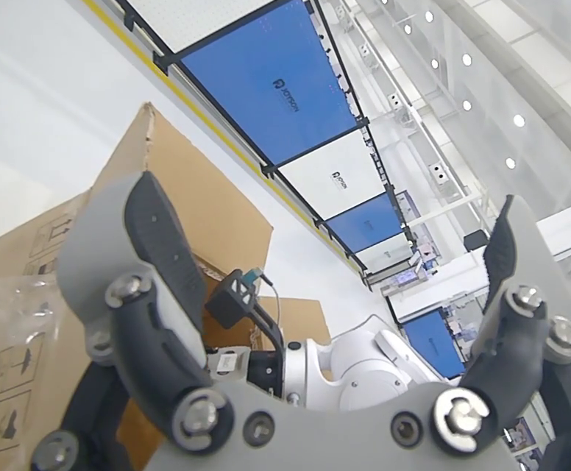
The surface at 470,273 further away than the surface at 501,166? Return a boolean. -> false
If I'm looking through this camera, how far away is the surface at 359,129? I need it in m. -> 3.27 m.
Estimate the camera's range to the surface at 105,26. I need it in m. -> It's 1.90 m away.
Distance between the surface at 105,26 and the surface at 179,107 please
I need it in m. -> About 0.62 m apart.
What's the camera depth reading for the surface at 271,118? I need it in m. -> It's about 2.96 m away.
